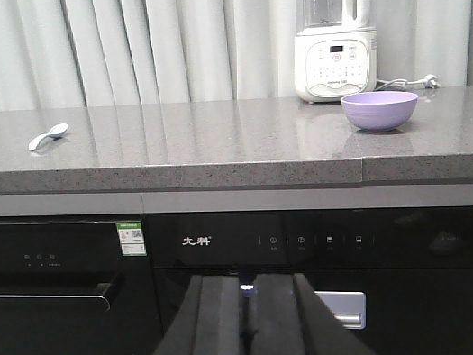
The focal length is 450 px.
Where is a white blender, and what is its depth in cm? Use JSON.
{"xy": [335, 41], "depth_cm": 105.9}
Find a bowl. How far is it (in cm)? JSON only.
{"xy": [377, 111], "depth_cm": 77.7}
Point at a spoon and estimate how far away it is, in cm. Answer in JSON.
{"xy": [58, 131], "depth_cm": 98.5}
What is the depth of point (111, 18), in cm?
129.2
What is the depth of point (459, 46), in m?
1.198
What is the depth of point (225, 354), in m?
0.084
